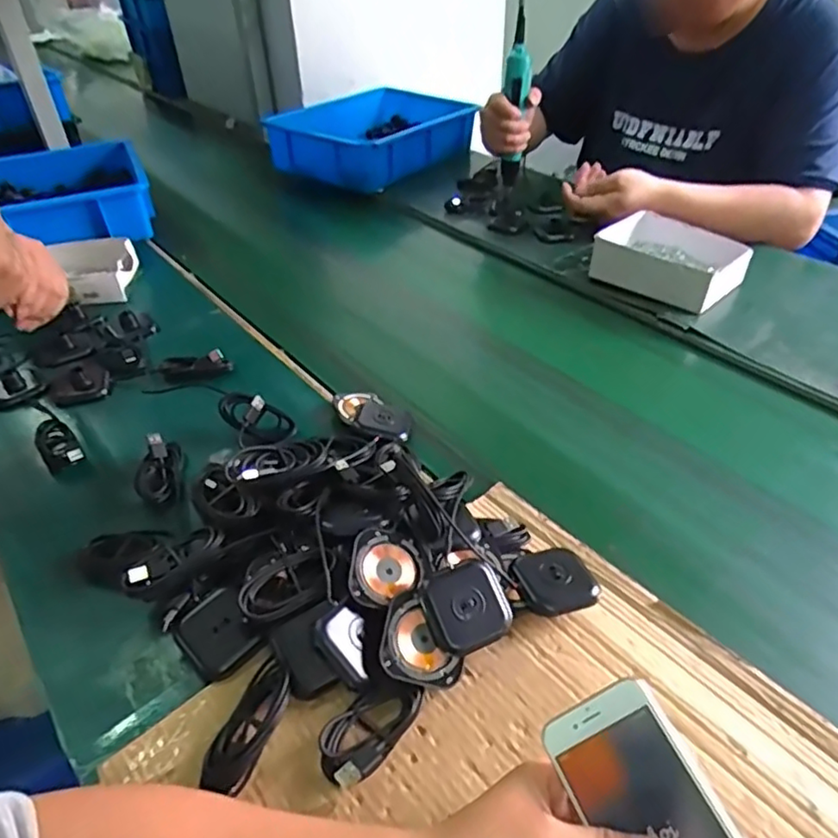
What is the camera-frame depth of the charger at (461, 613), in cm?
43.4
